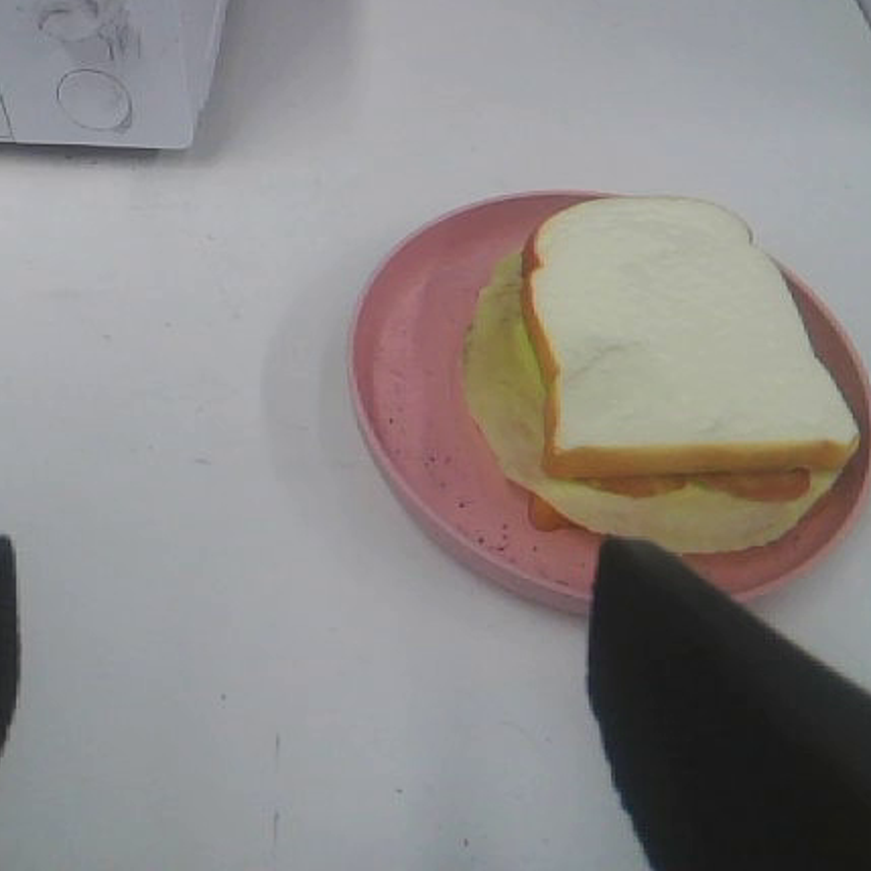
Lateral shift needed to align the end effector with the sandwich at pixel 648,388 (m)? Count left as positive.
-0.13
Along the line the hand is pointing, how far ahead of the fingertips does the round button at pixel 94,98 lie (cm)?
41
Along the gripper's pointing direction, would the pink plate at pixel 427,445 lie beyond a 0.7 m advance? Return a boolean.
false
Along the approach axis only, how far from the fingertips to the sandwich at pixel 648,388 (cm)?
24
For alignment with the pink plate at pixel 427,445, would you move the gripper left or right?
right
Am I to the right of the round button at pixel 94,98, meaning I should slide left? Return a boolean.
true
